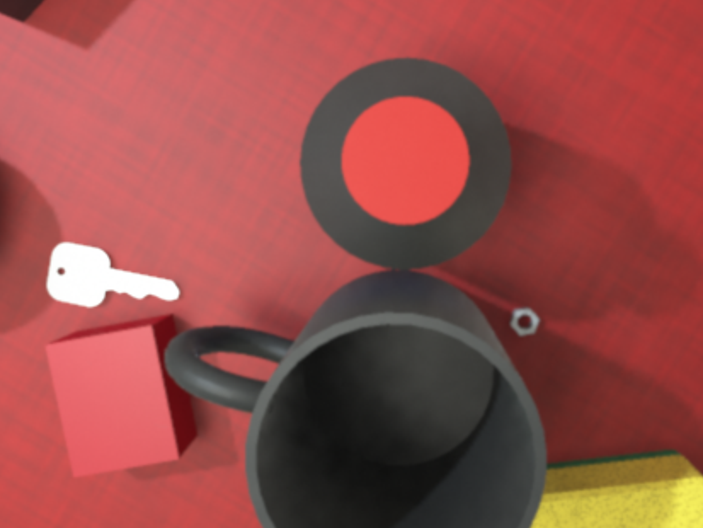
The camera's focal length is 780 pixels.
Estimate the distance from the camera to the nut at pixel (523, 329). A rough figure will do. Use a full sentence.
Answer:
The nut at pixel (523, 329) lies at roughly 306 mm from the camera.
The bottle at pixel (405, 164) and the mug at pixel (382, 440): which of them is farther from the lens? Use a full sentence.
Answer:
Of the bottle at pixel (405, 164) and the mug at pixel (382, 440), the one with the larger depth is the mug.
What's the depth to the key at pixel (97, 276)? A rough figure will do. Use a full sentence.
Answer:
The key at pixel (97, 276) appears at a camera distance of 316 mm.
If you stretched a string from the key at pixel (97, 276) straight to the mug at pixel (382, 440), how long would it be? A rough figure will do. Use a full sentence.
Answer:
The distance from the key at pixel (97, 276) to the mug at pixel (382, 440) is 131 mm.
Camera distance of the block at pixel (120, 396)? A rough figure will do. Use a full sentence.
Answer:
From the viewpoint of this photo, the block at pixel (120, 396) is 295 mm away.
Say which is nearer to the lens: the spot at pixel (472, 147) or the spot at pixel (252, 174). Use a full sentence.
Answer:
Weighing the spot at pixel (472, 147) against the spot at pixel (252, 174) for camera distance, the nearer is the spot at pixel (472, 147).
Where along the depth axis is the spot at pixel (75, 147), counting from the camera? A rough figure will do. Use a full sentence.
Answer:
The depth of the spot at pixel (75, 147) is 315 mm.
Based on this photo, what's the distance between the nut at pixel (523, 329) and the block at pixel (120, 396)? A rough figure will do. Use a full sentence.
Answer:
The Euclidean distance from the nut at pixel (523, 329) to the block at pixel (120, 396) measures 155 mm.
